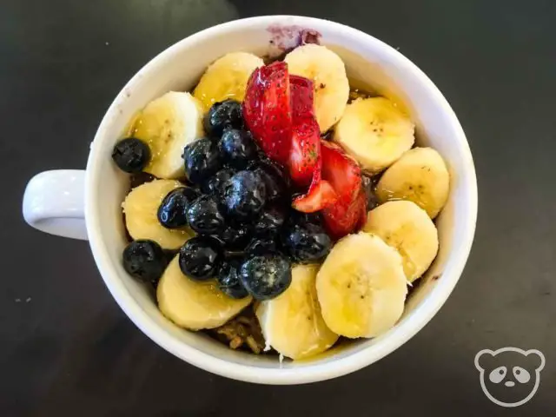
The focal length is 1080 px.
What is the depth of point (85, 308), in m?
0.414
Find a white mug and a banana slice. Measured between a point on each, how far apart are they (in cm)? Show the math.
White mug: at (180, 71), depth ~ 36.5 cm
Banana slice: at (361, 287), depth ~ 34.2 cm
Offset in the image plane ~ 9.3 cm
Depth offset = 36.5 - 34.2 = 2.3 cm
Total distance = sqrt(offset in the image plane**2 + depth offset**2) = sqrt(9.3**2 + 2.3**2) = 9.6 cm
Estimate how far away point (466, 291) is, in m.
0.413
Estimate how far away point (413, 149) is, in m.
0.364
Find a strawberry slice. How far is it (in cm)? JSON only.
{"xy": [270, 110], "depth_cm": 33.2}
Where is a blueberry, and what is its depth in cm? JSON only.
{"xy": [266, 275], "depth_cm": 31.9}
